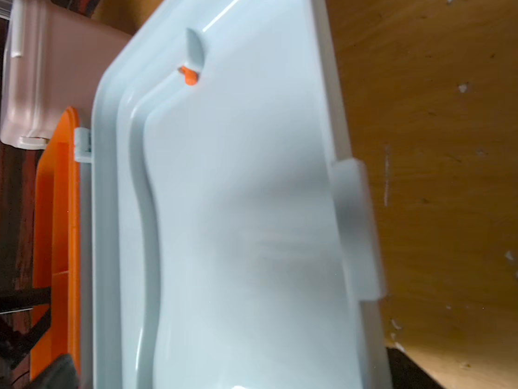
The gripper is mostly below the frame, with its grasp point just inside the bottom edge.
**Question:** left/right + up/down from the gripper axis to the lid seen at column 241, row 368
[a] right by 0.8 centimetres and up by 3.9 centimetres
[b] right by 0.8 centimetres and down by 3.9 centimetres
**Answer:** [b]

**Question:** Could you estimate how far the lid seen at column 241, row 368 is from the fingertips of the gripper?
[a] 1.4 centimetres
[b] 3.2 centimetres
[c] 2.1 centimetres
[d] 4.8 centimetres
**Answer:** [d]

